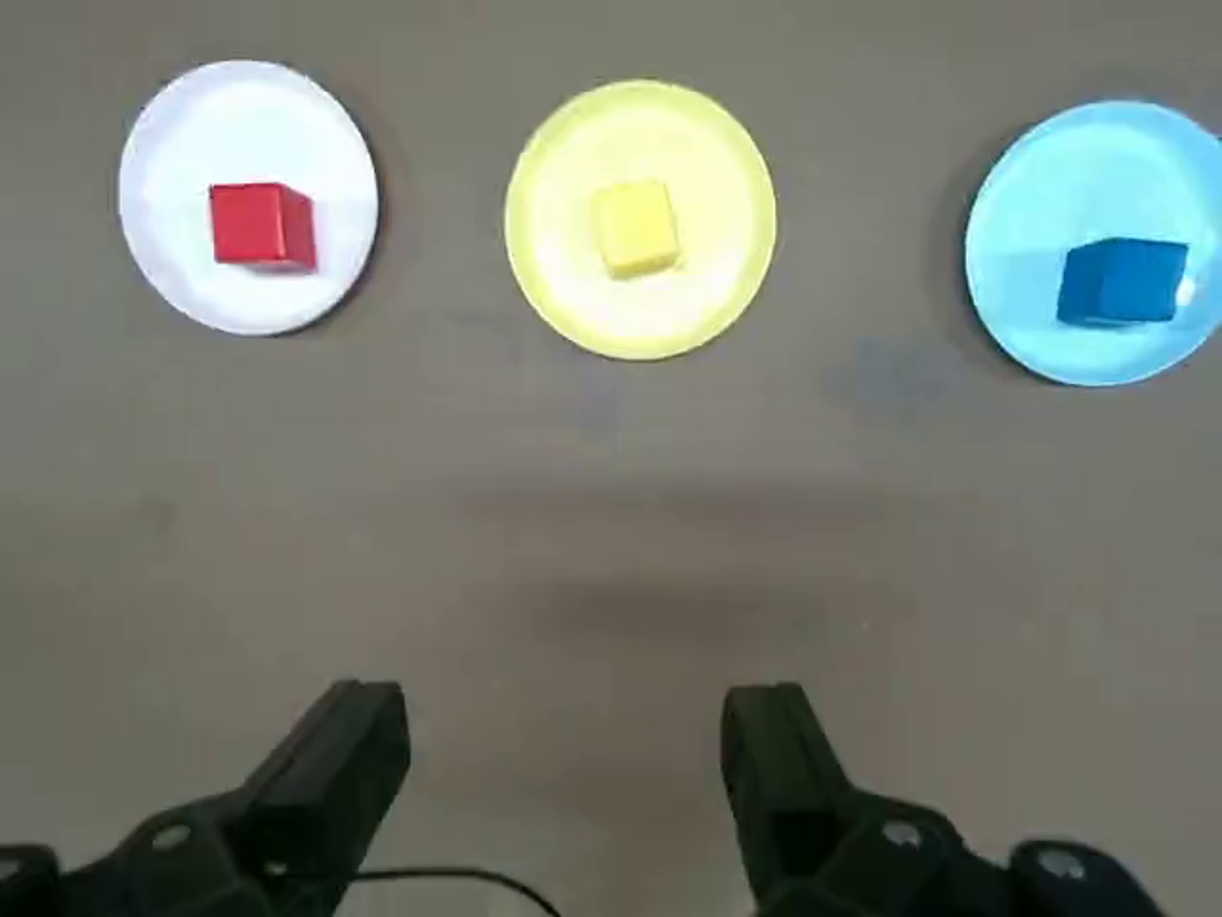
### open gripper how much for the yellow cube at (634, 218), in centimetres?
5.2 cm

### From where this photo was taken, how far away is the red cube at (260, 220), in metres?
0.482 m

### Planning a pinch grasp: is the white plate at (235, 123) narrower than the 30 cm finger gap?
Yes

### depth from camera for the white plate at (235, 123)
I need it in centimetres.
51.6 cm

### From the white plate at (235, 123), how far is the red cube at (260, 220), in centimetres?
9.4 cm

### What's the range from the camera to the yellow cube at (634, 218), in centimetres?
49.5 cm

